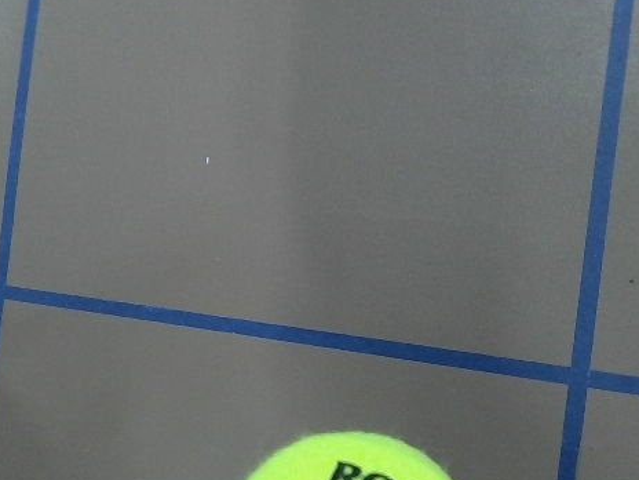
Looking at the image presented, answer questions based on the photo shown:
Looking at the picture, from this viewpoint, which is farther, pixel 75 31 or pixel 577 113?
pixel 75 31

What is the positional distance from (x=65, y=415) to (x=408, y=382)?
0.791 ft

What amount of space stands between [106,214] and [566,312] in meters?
0.306

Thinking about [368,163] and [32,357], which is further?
[32,357]

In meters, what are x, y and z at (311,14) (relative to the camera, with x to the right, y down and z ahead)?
(-0.005, -0.146, 0.418)

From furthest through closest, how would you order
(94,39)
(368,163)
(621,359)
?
(94,39) → (368,163) → (621,359)

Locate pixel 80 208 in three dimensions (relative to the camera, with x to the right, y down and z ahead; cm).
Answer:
(-17.0, -2.2, 44.8)

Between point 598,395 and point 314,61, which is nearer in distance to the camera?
point 598,395

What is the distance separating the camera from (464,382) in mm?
375

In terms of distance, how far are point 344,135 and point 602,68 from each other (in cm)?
15.3

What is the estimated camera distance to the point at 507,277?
1.227ft

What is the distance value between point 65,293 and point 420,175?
25.9cm

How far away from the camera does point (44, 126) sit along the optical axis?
1.513 ft

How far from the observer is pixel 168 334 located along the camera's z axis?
423 millimetres

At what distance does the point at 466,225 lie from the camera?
1.255ft

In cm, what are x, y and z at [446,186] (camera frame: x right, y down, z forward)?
(7.7, -3.2, 38.7)

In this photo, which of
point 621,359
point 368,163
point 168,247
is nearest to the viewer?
point 621,359

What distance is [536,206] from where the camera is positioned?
0.374 m

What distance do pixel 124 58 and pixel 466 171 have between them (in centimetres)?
25.0

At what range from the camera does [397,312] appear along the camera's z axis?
388mm

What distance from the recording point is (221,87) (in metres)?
0.429

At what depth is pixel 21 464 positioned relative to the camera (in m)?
0.441

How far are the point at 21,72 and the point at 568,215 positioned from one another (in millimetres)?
393
